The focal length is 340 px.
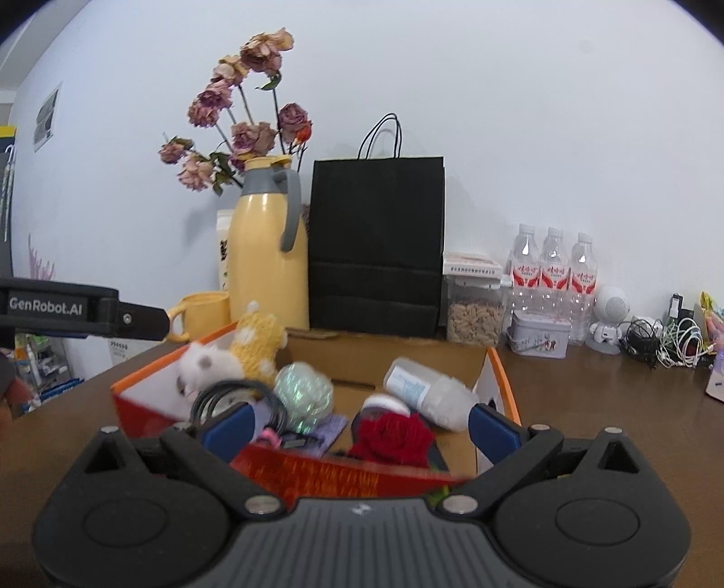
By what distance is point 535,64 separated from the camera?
0.479 meters

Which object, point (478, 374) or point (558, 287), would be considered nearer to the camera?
point (478, 374)

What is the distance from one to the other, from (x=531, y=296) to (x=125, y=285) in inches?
48.23

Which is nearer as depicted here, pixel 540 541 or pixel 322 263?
pixel 540 541

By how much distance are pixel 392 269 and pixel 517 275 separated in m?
0.240

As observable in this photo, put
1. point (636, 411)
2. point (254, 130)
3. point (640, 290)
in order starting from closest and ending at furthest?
point (636, 411) < point (254, 130) < point (640, 290)

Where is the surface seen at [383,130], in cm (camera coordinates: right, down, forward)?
(4.2, -41.2, 62.1)

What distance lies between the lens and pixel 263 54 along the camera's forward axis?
35.2 cm

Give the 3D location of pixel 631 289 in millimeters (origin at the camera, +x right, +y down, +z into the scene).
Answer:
(580, -80, 556)

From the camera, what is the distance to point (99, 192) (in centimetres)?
91.3

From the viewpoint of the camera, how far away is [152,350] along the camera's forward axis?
505 mm

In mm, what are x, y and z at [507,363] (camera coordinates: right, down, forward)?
(229, 59, 503)

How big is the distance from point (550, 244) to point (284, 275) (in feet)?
1.651

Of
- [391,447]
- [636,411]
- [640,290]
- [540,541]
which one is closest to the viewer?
[540,541]

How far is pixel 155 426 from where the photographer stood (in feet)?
0.712

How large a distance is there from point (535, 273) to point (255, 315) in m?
0.504

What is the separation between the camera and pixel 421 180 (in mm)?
528

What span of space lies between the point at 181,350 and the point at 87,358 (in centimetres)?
140.4

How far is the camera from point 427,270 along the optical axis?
1.865 ft

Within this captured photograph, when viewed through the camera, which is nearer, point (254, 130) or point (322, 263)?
point (254, 130)

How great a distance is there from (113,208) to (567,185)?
1366 millimetres

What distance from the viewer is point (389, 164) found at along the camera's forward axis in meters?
0.544

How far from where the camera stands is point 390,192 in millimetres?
558
